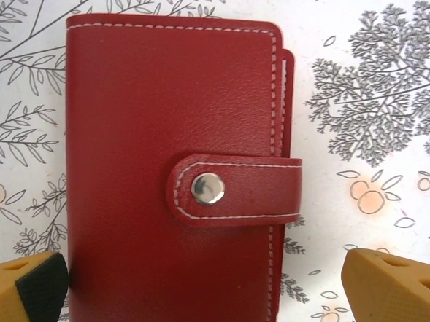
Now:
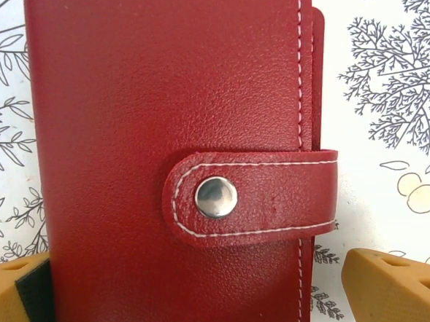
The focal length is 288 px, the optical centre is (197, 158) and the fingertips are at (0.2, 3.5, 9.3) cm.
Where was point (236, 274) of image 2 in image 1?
[222, 251]
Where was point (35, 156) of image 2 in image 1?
[56, 155]
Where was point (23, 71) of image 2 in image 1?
[52, 84]
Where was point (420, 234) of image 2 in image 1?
[369, 231]
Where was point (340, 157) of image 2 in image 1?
[305, 165]
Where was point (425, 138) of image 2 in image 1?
[370, 153]
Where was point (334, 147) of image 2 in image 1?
[301, 158]
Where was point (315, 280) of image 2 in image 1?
[285, 267]
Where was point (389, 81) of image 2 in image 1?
[343, 108]
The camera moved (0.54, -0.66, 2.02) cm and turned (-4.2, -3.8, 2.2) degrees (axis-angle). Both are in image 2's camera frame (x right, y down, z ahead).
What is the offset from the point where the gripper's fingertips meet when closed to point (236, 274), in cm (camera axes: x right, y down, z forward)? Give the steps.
Match in image 1: (222, 251)
Lens distortion: small
Corrected for the turn = (222, 251) rotated by (4.2, 3.8, -2.2) degrees = (244, 227)
Shift in y = 227 - 274 = -47 px
Pixels from centre = 227 - 158 = 69 px
Depth = (focal length * move down - pixels from centre * move ahead) / shift = (288 * (-0.66) - 69 * 2.02) / (-47) = (-190.08 - 139.38) / (-47) = -329.46 / (-47) = 7.0 cm
Right of the camera = (x - centre x) * depth / focal length = (236 - 197) * 7.0 / 288 = 0.9 cm
Down from the camera = (y - centre y) * depth / focal length = (274 - 158) * 7.0 / 288 = 2.8 cm
Offset = (right, down, depth) - fingertips = (0.9, 2.8, 7.0) - (0.2, 3.5, 9.3) = (0.7, -0.7, -2.3) cm
Would closing now pinch that exact spot? maybe
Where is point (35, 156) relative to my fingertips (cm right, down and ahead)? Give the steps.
Match in image 1: (56, 155)
Lens distortion: small
Corrected for the turn = (56, 155) rotated by (4.2, 3.8, -2.2) degrees = (78, 139)
Shift in x = 78 - 35 = 43 px
Pixels from centre = 78 - 197 = -119 px
Depth = (focal length * move right - pixels from centre * move ahead) / shift = (288 * 0.54 - (-119) * 2.02) / 43 = (155.52 - (-240.38)) / 43 = 395.9 / 43 = 9.2 cm
Right of the camera = (x - centre x) * depth / focal length = (35 - 197) * 9.2 / 288 = -5.2 cm
Down from the camera = (y - centre y) * depth / focal length = (156 - 158) * 9.2 / 288 = -0.1 cm
Offset = (right, down, depth) - fingertips = (-5.2, -0.1, 9.2) - (0.2, 3.5, 9.3) = (-5.4, -3.6, -0.1) cm
Would closing now pinch that exact spot? no
